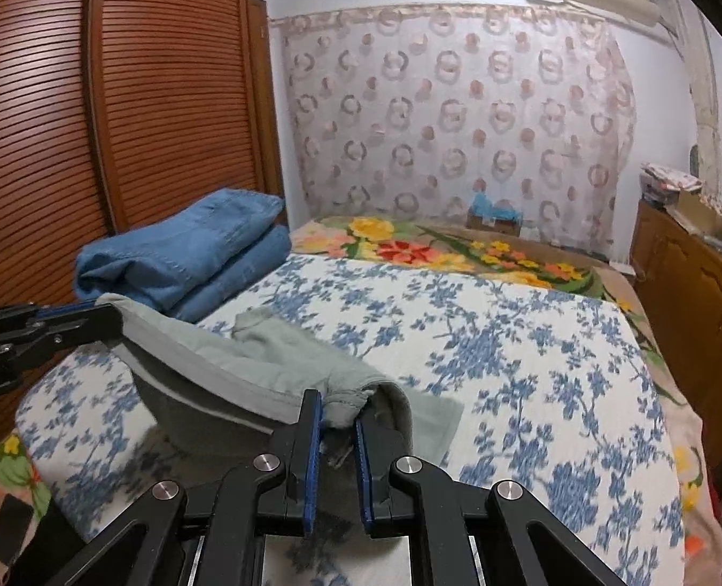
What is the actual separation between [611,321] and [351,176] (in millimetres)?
2055

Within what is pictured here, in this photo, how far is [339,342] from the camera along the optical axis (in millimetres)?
327

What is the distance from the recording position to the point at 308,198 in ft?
7.760

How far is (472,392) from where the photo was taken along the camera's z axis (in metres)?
0.260

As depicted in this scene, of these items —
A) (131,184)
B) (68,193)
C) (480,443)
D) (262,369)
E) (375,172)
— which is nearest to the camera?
(262,369)

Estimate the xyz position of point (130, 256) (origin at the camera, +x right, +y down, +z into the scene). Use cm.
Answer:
(-26.5, -4.8, 31.4)

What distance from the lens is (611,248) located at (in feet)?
5.432

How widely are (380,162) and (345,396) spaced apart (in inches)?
84.45

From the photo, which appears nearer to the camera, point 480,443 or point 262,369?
point 262,369

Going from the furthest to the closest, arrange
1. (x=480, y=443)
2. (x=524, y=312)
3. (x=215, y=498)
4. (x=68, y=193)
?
(x=68, y=193) > (x=524, y=312) > (x=480, y=443) > (x=215, y=498)

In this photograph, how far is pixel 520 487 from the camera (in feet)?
0.209

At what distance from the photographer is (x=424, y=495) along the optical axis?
6.4 cm

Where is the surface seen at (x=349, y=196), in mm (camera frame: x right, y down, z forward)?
(-76, -675, 2246)

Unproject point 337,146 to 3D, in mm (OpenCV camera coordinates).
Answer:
(-145, -1004, 2096)

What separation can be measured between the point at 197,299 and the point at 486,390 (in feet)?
1.083

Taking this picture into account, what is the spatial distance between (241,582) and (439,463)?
0.619 feet

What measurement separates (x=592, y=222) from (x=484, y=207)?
0.727m

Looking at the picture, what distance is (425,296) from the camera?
39.8 cm

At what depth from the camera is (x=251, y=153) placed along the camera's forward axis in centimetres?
123.2

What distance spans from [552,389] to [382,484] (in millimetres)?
252

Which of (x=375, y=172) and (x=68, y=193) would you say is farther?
(x=375, y=172)

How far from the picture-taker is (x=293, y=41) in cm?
179.0

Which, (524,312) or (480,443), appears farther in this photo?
(524,312)
